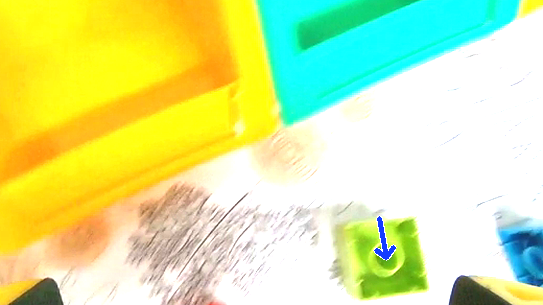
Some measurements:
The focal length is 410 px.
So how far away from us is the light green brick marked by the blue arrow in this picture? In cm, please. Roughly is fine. 17 cm
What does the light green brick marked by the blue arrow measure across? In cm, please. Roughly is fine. 4 cm
